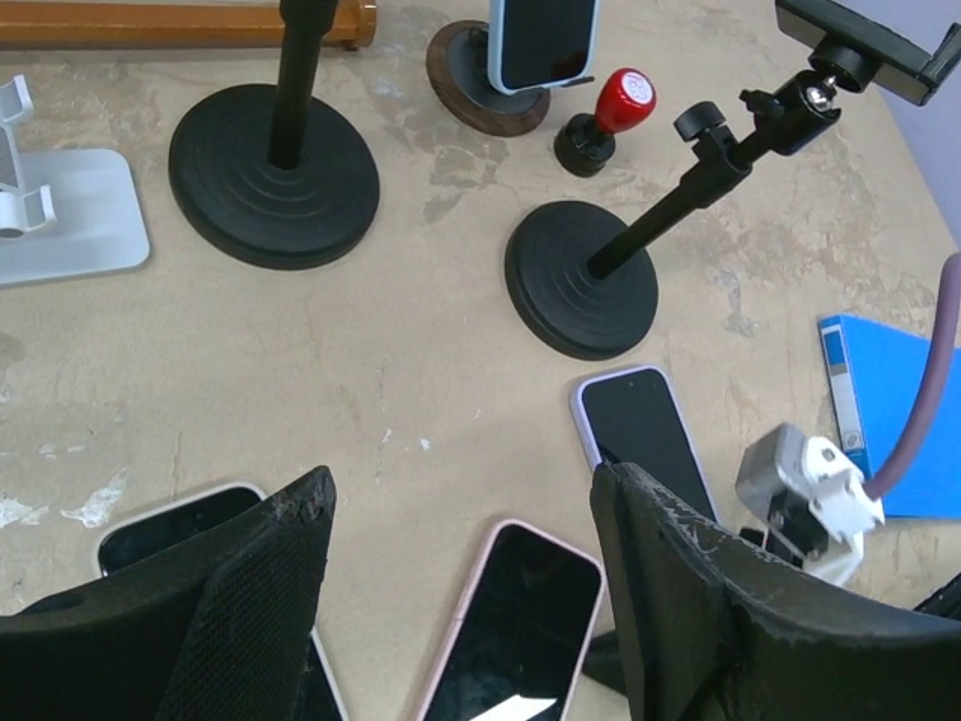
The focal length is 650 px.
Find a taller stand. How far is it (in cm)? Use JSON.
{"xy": [274, 173], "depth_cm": 34.9}
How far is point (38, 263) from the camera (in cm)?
30.1
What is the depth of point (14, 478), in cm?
27.7
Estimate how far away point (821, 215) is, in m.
0.584
